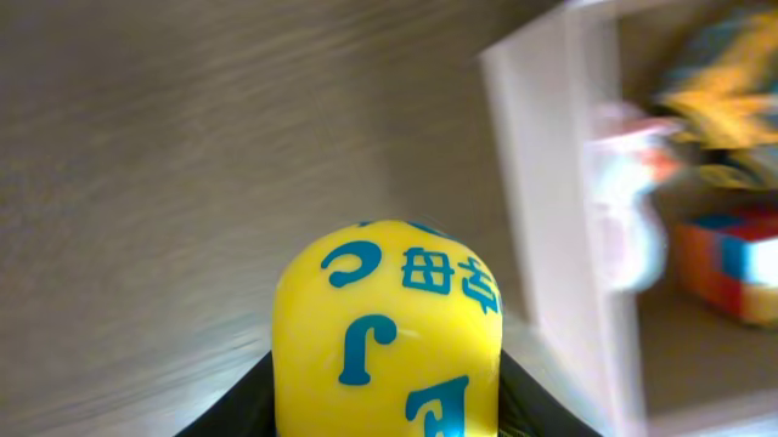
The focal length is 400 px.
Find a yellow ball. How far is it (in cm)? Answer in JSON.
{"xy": [387, 310], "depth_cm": 6.7}
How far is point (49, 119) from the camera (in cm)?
22.9
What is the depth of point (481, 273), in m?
0.079
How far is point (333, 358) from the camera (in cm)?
6.7
